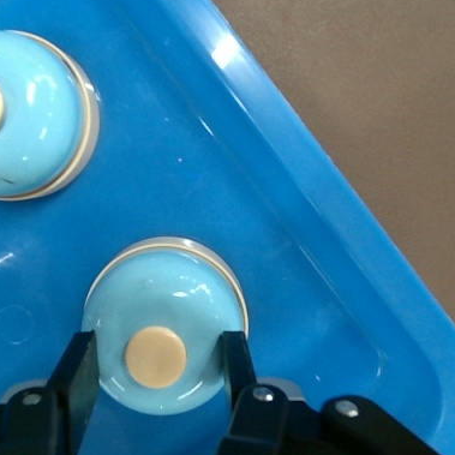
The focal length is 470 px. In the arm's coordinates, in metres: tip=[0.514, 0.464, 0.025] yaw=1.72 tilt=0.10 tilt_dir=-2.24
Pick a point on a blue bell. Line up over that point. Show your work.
Blue bell: pixel (163, 310)
Going straight down, the gripper lands at: (158, 354)
Error right in the image ~ 0.004 m
Error up in the image ~ 0.021 m
Image right, in the arm's axes = (cos(yaw), sin(yaw)) = (cos(1.72), sin(1.72)) = (-0.149, 0.989)
Image up, in the arm's axes = (-sin(yaw), cos(yaw)) = (-0.989, -0.149)
Move = error right * image right + error up * image up = 0.004 * (-0.149, 0.989) + 0.021 * (-0.989, -0.149) = (-0.021, 0.001) m
Target = tip + move = (0.514, 0.464) + (-0.021, 0.001) = (0.493, 0.465) m
Length of the move = sqrt((-0.021)**2 + 0.001**2) = 0.021 m
Lined up before the move (within 0.02 m)? 0.021 >= 0.02, so no
